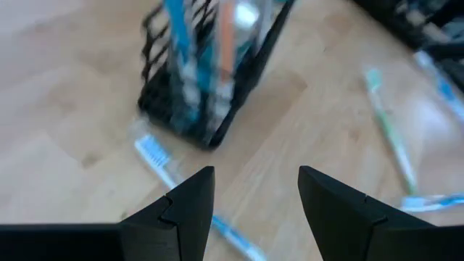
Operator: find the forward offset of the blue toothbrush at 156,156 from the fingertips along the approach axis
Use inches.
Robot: 3.1 in
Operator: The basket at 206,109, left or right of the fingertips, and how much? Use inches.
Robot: left by 1.2 in
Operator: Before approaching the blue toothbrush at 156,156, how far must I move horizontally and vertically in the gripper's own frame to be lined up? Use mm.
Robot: left by 75 mm, then down by 29 mm
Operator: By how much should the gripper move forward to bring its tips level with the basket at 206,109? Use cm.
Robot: 8.3 cm
